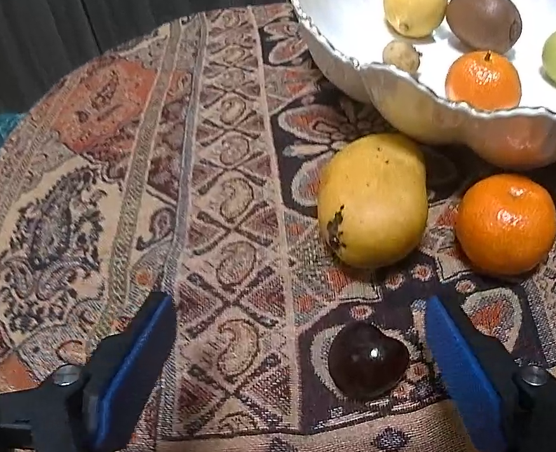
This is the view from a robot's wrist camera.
Q: What's the distance from my viewpoint to pixel (426, 102)? In centimetres, please.
A: 14.5cm
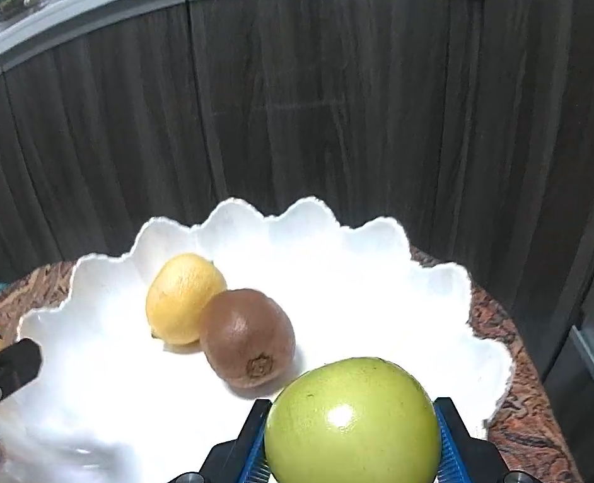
Q: What's the distance from my viewpoint to pixel (92, 161)? In centimetres, please.
A: 65.2cm
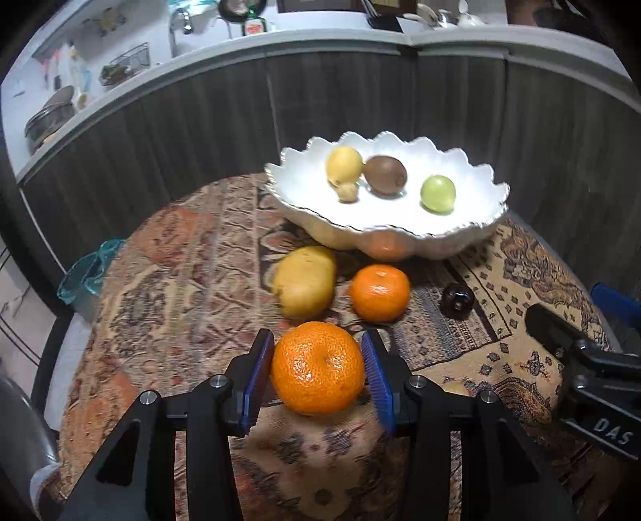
Q: What's the distance from my viewpoint to pixel (135, 163)? In centimetres, please.
A: 58.7cm
